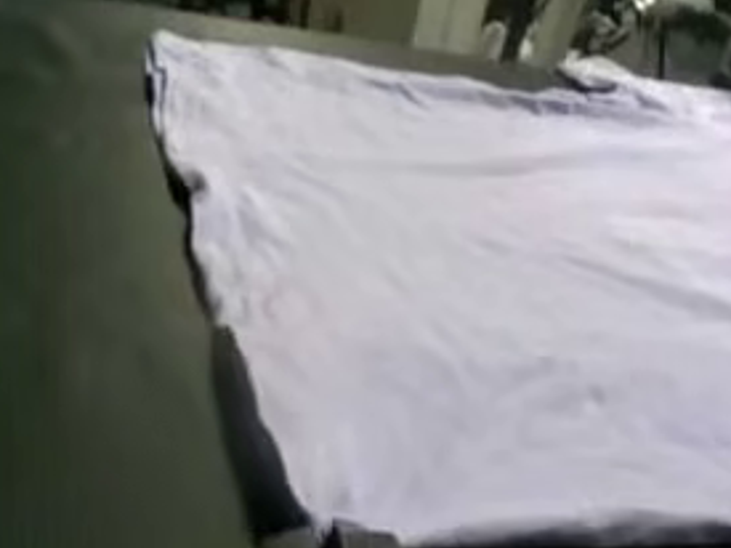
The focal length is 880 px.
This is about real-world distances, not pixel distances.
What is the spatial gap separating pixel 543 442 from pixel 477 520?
4.1cm

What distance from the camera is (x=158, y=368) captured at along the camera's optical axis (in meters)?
0.28

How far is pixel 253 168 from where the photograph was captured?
425 millimetres

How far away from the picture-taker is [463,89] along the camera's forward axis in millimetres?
599

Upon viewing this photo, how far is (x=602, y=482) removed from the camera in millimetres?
282

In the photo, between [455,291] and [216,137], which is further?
[216,137]

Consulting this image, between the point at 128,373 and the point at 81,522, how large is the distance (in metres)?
0.07

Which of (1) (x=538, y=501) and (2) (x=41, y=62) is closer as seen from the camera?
(1) (x=538, y=501)

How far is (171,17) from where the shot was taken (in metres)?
0.61

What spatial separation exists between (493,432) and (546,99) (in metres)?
0.39

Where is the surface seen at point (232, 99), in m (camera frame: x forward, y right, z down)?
(0.498, -0.076, -0.098)

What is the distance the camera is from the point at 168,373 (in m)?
0.28

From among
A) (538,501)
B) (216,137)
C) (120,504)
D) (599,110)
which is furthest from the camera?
(599,110)

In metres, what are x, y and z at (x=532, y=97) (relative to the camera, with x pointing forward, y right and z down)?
(0.631, 0.115, -0.121)

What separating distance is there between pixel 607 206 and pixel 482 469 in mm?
256

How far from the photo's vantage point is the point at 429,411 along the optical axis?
0.30 m

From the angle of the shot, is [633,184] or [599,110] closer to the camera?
[633,184]

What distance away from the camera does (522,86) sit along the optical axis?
65.7 centimetres

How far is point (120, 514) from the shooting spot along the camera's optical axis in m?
0.23

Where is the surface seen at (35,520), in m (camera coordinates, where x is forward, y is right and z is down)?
(0.218, -0.087, 0.064)

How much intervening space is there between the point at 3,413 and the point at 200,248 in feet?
0.40

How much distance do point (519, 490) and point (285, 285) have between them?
0.12 m

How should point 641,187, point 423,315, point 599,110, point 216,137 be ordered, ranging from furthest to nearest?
point 599,110 > point 641,187 > point 216,137 > point 423,315
